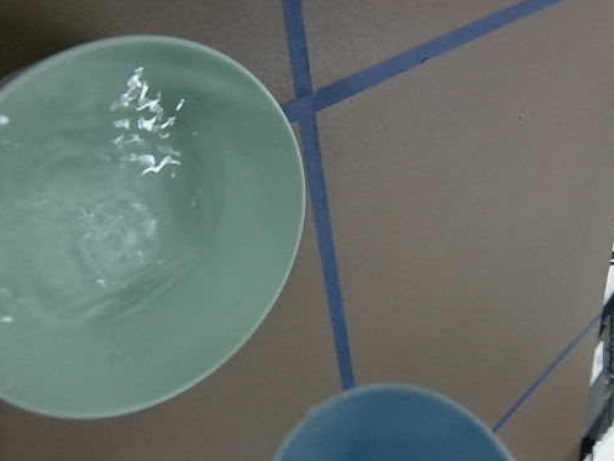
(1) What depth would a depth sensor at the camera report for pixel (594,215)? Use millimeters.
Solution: roughly 498 mm
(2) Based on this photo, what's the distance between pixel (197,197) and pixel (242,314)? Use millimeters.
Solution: roughly 51 mm
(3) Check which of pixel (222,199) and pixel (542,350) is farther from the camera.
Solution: pixel (542,350)
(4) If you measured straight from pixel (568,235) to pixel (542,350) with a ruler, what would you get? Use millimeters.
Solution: roughly 104 mm
